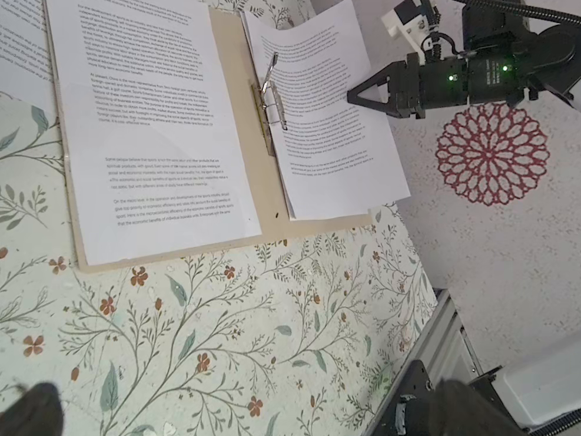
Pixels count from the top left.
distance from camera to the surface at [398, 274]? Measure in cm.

69.7

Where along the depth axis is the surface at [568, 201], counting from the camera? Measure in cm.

68.2

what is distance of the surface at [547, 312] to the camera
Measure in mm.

750

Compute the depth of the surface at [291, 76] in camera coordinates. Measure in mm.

609

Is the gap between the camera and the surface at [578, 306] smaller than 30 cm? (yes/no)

no

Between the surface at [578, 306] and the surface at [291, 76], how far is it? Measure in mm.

596

